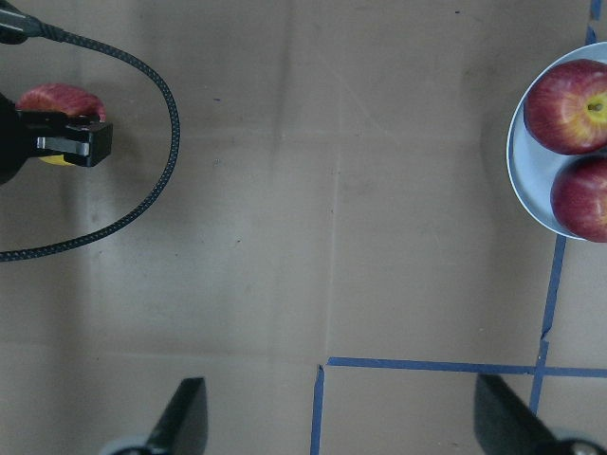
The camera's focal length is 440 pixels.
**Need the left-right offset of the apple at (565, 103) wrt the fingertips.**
Right: 196 mm

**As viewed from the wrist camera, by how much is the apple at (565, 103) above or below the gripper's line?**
Up: 138 mm

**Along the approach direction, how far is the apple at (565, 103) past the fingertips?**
Approximately 211 mm

